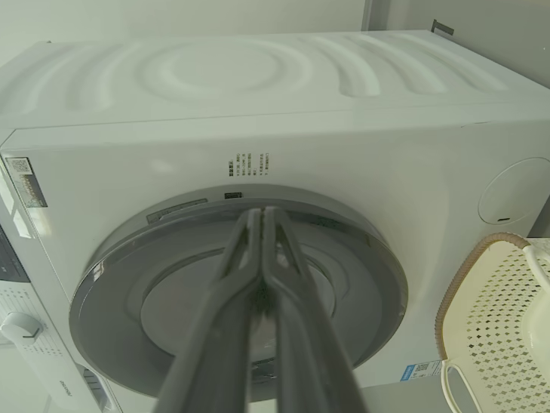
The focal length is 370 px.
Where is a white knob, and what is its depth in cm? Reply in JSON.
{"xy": [21, 326], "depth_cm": 41.5}
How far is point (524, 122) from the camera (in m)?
0.359
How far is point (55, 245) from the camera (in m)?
0.371
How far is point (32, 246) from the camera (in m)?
0.371
